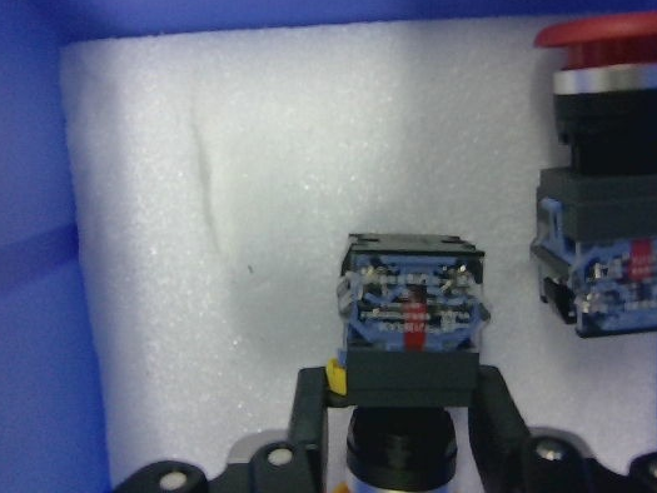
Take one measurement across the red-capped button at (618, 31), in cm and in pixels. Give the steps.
True size ~ 1.2 cm
Edge pixels: (617, 14), (621, 62)
Size in pixels = sqrt((621 - 617)**2 + (62 - 14)**2) = 48 px
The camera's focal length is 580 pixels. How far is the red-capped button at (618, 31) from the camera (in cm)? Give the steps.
Distance from the camera = focal length * true size / size in pixels = 580 * 1.2 / 48 = 14.5 cm
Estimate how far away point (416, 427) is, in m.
0.146
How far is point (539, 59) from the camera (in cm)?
17.4
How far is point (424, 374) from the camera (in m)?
0.144
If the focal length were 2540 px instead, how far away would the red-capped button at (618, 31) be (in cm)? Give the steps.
Distance from the camera = focal length * true size / size in pixels = 2540 * 1.2 / 48 = 63.5 cm
